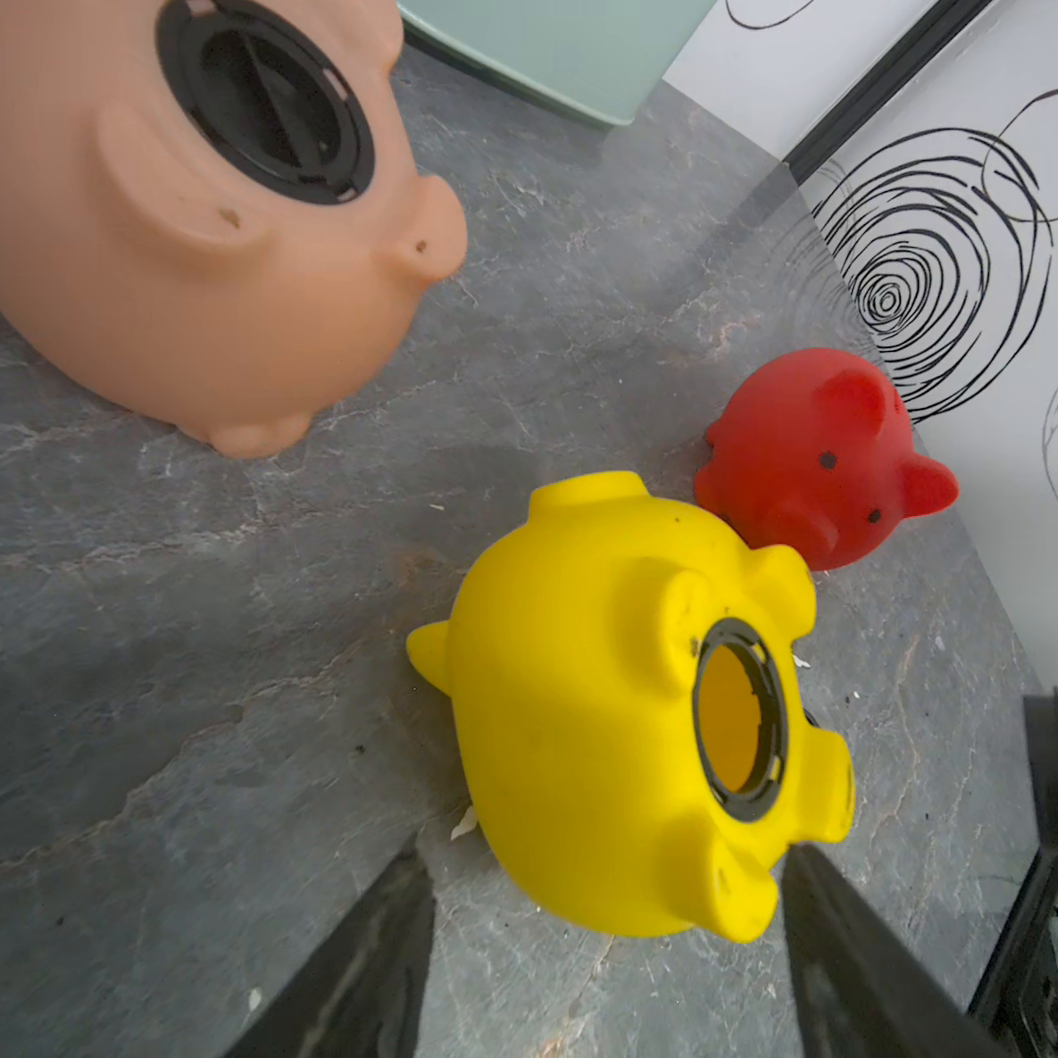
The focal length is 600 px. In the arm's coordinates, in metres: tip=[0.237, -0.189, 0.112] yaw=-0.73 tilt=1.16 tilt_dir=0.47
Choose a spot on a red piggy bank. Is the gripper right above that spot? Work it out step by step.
Red piggy bank: pixel (811, 460)
Going straight down, the gripper lands at: (356, 891)
Gap right in the image: about 0.150 m
Gap up in the image: about 0.167 m
Image right, in the arm's axes = (cos(yaw), sin(yaw)) = (cos(-0.73), sin(-0.73)) = (0.745, -0.667)
Image up, in the arm's axes = (-sin(yaw), cos(yaw)) = (0.667, 0.745)
Move = gap right * image right + gap up * image up = 0.150 * (0.745, -0.667) + 0.167 * (0.667, 0.745) = (0.223, 0.024) m
Goal = tip + move = (0.237, -0.189) + (0.223, 0.024) = (0.460, -0.165) m
Length of the move = sqrt(0.223^2 + 0.024^2) = 0.224 m
Lined up (within 0.02 m)? 0.224 >= 0.02, so no
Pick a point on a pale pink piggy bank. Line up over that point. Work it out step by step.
Pale pink piggy bank: pixel (123, 245)
Going straight down, the gripper lands at: (356, 891)
Gap right in the image: about -0.094 m
Gap up in the image: about 0.093 m
Image right, in the arm's axes = (cos(yaw), sin(yaw)) = (cos(-0.73), sin(-0.73)) = (0.745, -0.667)
Image up, in the arm's axes = (-sin(yaw), cos(yaw)) = (0.667, 0.745)
Move = gap right * image right + gap up * image up = -0.094 * (0.745, -0.667) + 0.093 * (0.667, 0.745) = (-0.008, 0.132) m
Goal = tip + move = (0.237, -0.189) + (-0.008, 0.132) = (0.229, -0.057) m
Length of the move = sqrt((-0.008)^2 + 0.132^2) = 0.132 m
Already lined up (within 0.02 m)? 0.132 >= 0.02, so no
